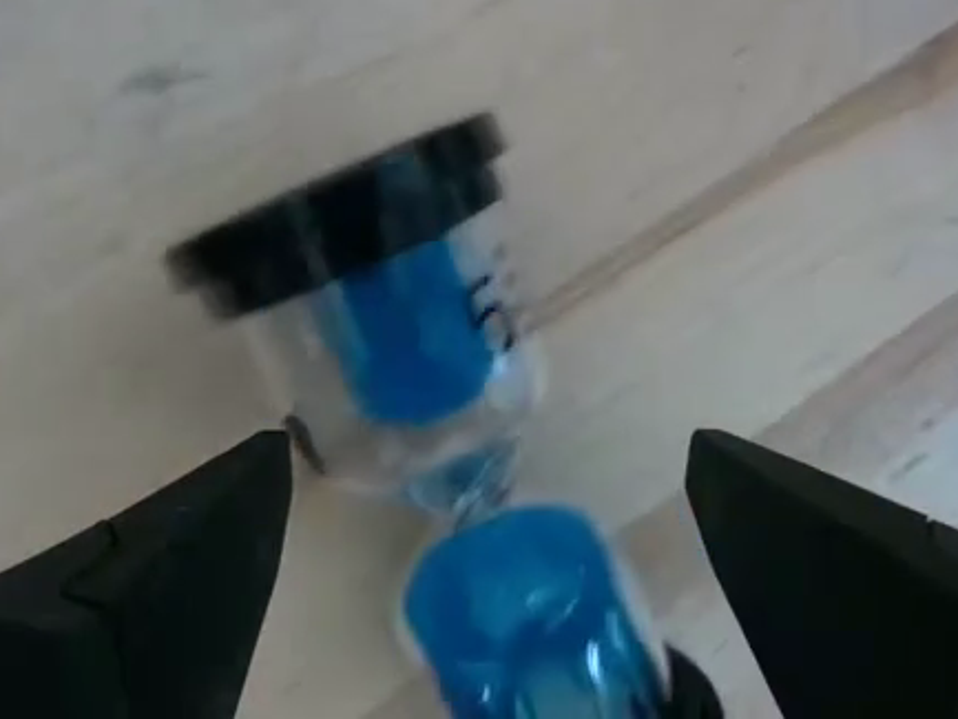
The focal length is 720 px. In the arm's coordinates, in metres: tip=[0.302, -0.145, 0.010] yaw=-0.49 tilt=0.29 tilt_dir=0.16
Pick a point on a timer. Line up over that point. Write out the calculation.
Timer: pixel (414, 410)
Going straight down, the gripper lands at: (470, 437)
Offset right in the image ≈ -0.010 m
Offset up in the image ≈ 0.007 m
Image right, in the arm's axes = (cos(yaw), sin(yaw)) = (cos(-0.49), sin(-0.49)) = (0.882, -0.471)
Image up, in the arm's axes = (-sin(yaw), cos(yaw)) = (0.471, 0.882)
Move = offset right × image right + offset up × image up = -0.010 × (0.882, -0.471) + 0.007 × (0.471, 0.882) = (-0.006, 0.011) m
New position = tip + move = (0.302, -0.145) + (-0.006, 0.011) = (0.296, -0.134) m
Distance to move = √((-0.006)² + 0.011²) = 0.013 m
Lined up to begin with (within 0.02 m)? 0.013 < 0.02, so yes
